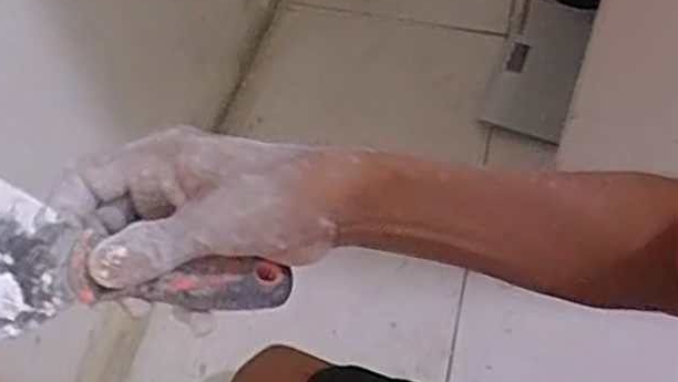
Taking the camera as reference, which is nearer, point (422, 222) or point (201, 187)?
point (201, 187)

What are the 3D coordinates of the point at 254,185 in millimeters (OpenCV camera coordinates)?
(-37, -3, 354)

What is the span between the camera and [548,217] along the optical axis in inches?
16.13

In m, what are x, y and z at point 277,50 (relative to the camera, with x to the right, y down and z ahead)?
(-0.091, -0.211, 1.174)

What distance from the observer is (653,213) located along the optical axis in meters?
0.417

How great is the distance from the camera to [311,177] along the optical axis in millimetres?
361

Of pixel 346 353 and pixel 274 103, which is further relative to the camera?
pixel 274 103

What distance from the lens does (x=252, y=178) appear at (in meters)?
0.354

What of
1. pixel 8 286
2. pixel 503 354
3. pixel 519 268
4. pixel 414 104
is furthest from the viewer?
pixel 414 104

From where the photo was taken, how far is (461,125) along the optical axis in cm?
108.0

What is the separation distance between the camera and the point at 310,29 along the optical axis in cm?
119.3

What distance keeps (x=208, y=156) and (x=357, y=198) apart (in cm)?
7.0

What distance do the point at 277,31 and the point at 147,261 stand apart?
87.7cm

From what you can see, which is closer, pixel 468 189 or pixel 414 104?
pixel 468 189

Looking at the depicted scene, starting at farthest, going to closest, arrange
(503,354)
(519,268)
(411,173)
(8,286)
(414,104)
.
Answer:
(414,104) → (503,354) → (519,268) → (411,173) → (8,286)

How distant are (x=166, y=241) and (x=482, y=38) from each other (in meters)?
0.904

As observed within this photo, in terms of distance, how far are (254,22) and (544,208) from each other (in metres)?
0.790

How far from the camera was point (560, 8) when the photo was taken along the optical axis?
1182mm

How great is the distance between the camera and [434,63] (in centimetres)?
113.9

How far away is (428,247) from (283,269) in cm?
7.7

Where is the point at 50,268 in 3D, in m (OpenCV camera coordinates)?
(-0.123, 0.032, 0.348)

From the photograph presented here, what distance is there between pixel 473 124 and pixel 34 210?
0.787m

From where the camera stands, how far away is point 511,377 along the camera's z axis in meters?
0.875
